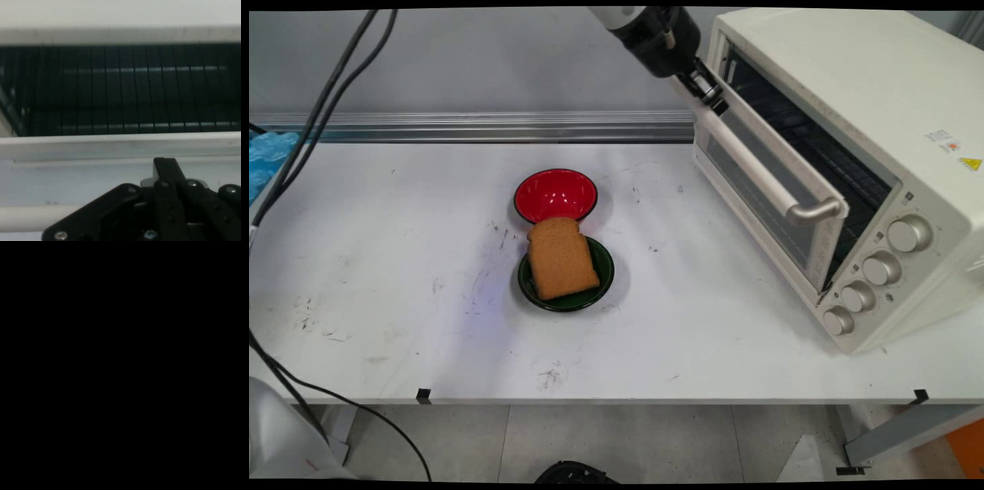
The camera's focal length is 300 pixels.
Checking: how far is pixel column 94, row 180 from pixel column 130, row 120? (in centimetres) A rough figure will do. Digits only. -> 11
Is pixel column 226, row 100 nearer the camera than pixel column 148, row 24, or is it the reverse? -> pixel column 148, row 24
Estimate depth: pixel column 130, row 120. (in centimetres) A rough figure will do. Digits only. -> 47
